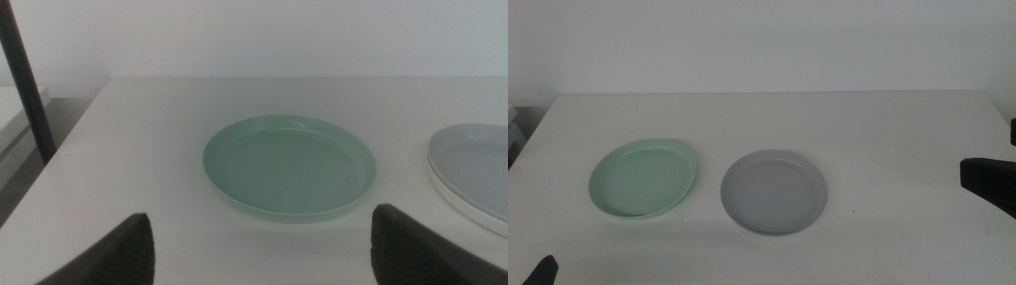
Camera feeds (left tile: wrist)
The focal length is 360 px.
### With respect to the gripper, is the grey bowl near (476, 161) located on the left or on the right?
right

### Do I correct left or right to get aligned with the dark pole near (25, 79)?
left

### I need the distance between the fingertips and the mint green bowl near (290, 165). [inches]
approximately 11.6 in

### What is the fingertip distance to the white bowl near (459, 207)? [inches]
approximately 11.8 in

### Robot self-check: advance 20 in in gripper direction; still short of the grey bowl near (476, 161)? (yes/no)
no

